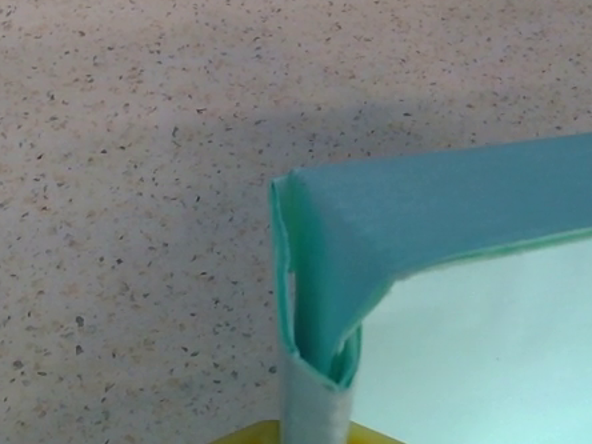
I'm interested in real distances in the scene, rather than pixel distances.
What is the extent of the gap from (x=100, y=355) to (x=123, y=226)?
2.30 inches

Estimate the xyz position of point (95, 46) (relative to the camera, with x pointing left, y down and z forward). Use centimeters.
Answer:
(10.6, -9.3, 28.0)

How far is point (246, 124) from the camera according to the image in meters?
0.268

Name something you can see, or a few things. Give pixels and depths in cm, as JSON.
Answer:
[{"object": "paper box", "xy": [512, 327], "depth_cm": 14.7}]

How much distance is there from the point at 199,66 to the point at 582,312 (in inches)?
8.63

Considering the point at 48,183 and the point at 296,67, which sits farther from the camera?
the point at 296,67

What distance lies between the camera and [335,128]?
0.275 meters

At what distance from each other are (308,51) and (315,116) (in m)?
0.048

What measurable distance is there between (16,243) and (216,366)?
3.94 inches

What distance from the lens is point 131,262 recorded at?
0.221m

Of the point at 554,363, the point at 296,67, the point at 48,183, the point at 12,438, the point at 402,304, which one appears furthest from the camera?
the point at 296,67

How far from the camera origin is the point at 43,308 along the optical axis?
20.6 centimetres

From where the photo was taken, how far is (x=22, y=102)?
256 millimetres

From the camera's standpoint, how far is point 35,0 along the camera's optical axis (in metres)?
0.291

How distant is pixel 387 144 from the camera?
0.274m

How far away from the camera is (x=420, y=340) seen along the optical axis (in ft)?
0.454

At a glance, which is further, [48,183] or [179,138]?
[179,138]

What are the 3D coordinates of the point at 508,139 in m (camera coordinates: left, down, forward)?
(-0.118, -0.045, 0.289)
